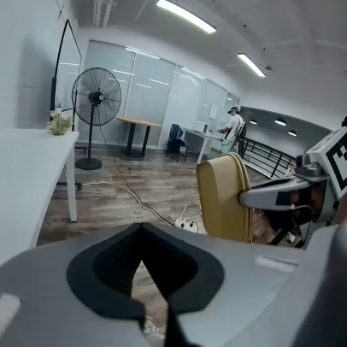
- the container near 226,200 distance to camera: 0.7 feet
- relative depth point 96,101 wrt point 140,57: -3.1 feet
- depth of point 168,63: 8.8 feet
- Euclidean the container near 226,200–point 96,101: 6.1 feet
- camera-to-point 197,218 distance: 4.9 feet
